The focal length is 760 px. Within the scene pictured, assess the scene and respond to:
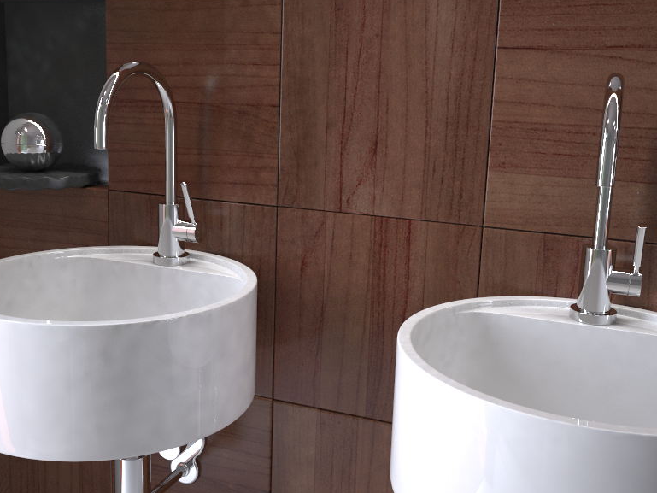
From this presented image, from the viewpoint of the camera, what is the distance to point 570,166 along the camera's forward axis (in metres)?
1.01

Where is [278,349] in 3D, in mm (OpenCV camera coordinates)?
(-79, 165, 1217)

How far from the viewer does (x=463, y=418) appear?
2.34ft

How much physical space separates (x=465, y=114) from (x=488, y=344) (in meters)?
0.31

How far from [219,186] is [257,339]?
253 millimetres

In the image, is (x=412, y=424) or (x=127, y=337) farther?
(x=127, y=337)

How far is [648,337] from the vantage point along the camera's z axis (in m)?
0.94

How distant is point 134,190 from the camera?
49.5 inches

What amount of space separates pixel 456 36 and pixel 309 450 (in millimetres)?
680

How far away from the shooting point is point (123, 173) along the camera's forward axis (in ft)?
4.13

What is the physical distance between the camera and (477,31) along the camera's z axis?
3.33 ft

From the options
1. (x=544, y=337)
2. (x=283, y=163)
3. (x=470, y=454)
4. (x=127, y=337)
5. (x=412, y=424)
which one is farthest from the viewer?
(x=283, y=163)

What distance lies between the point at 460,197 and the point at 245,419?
52 cm

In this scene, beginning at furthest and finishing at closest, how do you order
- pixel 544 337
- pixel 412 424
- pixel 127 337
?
pixel 544 337 → pixel 127 337 → pixel 412 424

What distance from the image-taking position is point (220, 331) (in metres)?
0.95

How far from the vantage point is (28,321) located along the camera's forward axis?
2.82 feet

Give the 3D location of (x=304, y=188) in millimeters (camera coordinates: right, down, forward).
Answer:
(-36, -88, 1149)

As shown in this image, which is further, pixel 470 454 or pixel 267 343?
pixel 267 343

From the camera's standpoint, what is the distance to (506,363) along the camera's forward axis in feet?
3.30

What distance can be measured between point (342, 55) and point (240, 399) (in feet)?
1.65

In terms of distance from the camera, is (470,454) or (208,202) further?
(208,202)

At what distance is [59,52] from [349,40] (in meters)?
0.63

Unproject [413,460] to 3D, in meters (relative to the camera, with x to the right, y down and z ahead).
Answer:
(0.09, 0.22, 0.79)
